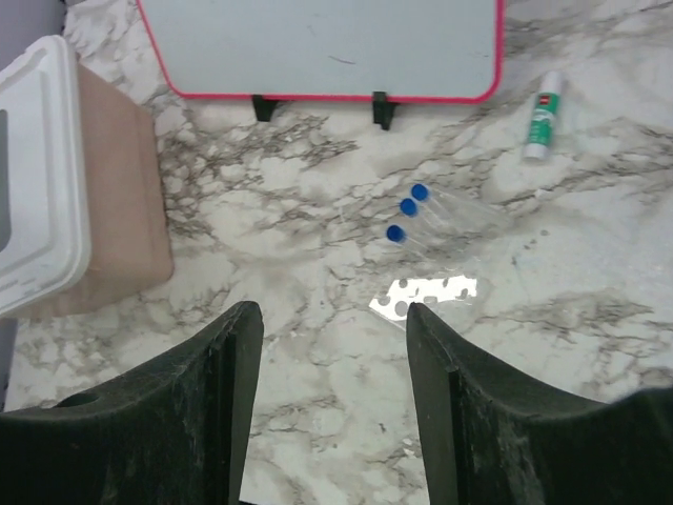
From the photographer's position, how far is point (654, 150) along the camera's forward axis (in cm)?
36.8

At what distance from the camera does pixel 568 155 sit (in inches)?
15.60

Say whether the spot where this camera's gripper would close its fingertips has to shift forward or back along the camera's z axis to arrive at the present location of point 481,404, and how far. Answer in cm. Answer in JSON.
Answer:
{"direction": "back", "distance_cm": 8.0}

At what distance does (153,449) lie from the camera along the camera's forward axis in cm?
6.9

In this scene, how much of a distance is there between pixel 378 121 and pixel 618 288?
10.40 inches

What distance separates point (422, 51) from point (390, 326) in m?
0.255

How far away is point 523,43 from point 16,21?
0.797 meters

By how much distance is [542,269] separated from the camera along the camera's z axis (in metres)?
0.390

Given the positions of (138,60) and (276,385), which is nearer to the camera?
(276,385)

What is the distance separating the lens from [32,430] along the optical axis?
4.5cm

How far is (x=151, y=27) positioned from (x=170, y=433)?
23.27 inches

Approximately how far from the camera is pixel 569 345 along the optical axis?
371 mm

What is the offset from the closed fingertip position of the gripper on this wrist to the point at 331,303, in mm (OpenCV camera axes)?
(-3, 33, 322)

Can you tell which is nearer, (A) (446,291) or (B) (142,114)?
(A) (446,291)

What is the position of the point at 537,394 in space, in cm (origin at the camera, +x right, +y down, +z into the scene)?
(3.3, 2.3, 7.4)

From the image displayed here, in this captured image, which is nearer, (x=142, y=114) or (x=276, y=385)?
(x=276, y=385)

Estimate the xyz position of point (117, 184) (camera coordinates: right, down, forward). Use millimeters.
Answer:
(-250, -77, 526)

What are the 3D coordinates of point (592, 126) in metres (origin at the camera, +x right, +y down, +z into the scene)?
(0.224, -0.110, 0.392)

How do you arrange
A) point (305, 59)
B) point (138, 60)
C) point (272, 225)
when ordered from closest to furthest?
1. point (305, 59)
2. point (272, 225)
3. point (138, 60)

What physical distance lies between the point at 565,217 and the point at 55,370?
0.668 meters

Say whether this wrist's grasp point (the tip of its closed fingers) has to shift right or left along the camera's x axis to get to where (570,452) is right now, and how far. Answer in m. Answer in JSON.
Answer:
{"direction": "right", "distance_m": 0.024}

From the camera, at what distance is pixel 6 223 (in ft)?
1.656

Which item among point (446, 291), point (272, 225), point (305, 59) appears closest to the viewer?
point (446, 291)

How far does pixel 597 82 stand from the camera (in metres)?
0.396

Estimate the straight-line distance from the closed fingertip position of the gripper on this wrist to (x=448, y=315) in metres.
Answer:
0.291

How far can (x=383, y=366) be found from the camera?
0.436m

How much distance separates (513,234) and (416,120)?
6.03 inches
